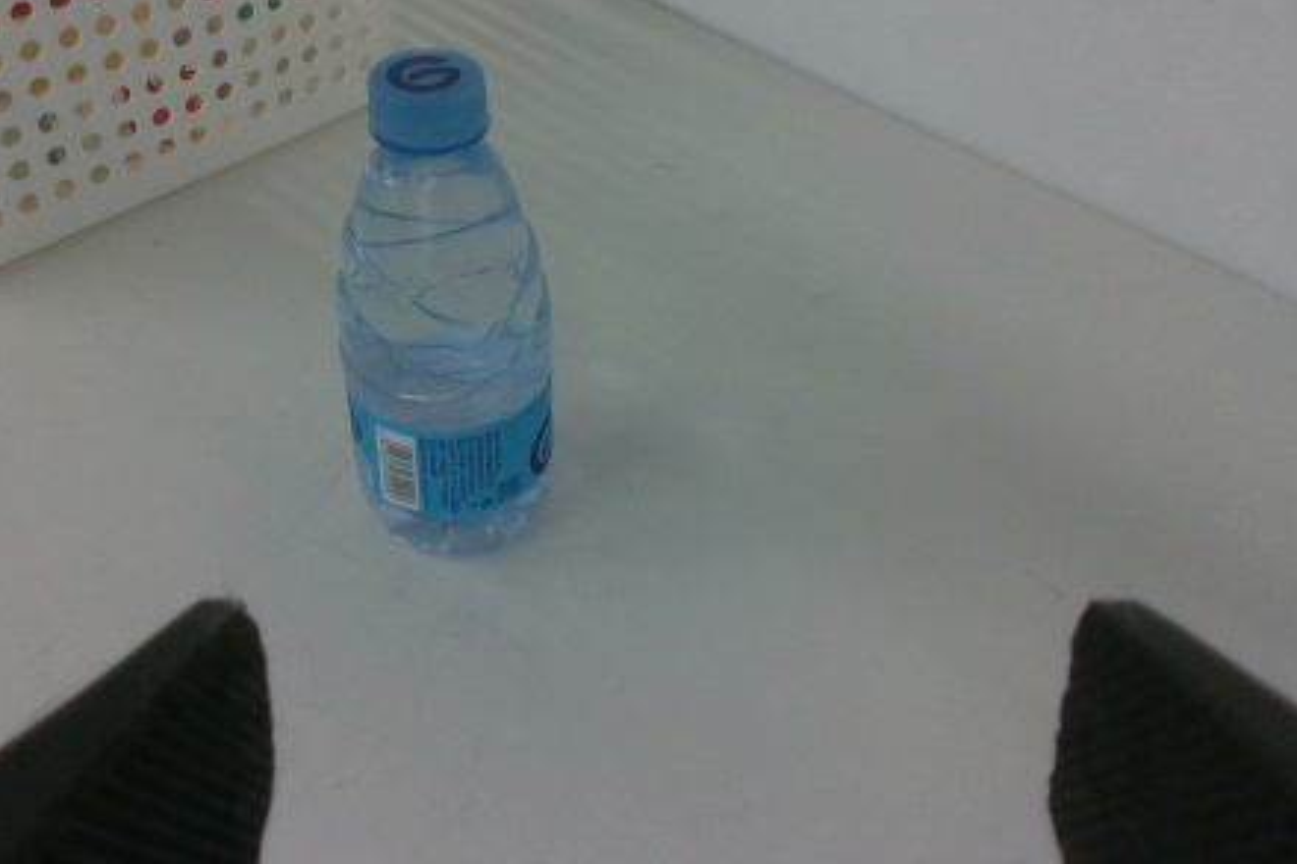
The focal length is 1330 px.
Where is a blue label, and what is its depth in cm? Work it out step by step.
Pixel: (446, 452)
Endpoints: (359, 463), (553, 449)
Size in the image = √((553 − 359)² + (463 − 449)²) = 195 px
Actual size ≈ 6.1 cm
Depth = focal length × actual size / size in the image = 1330 × 6.1 / 195 = 41.6 cm
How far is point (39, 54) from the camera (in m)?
0.498
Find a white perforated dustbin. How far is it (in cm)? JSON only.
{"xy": [45, 22], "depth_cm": 49.0}
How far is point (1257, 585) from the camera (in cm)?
44.1
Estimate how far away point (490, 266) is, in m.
0.372
